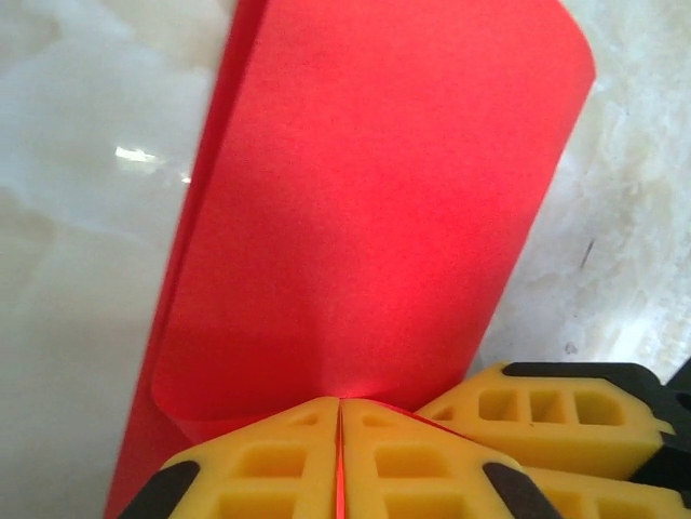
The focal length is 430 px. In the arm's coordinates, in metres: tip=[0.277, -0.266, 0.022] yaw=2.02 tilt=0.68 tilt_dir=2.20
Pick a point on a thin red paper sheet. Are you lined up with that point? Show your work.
Thin red paper sheet: at (368, 194)
Spot straight below the gripper: (322, 401)
Gap right in the image ~ 0.013 m
Gap up in the image ~ 0.047 m
Image right, in the arm's axes = (cos(yaw), sin(yaw)) = (cos(2.02), sin(2.02)) = (-0.434, 0.901)
Image up, in the arm's axes = (-sin(yaw), cos(yaw)) = (-0.901, -0.434)
Move = gap right * image right + gap up * image up = 0.013 * (-0.434, 0.901) + 0.047 * (-0.901, -0.434) = (-0.048, -0.009) m
Target = tip + move = (0.277, -0.266) + (-0.048, -0.009) = (0.229, -0.275) m
Distance to move = sqrt((-0.048)**2 + (-0.009)**2) = 0.049 m
Lined up (within 0.02 m)? 0.049 >= 0.02, so no
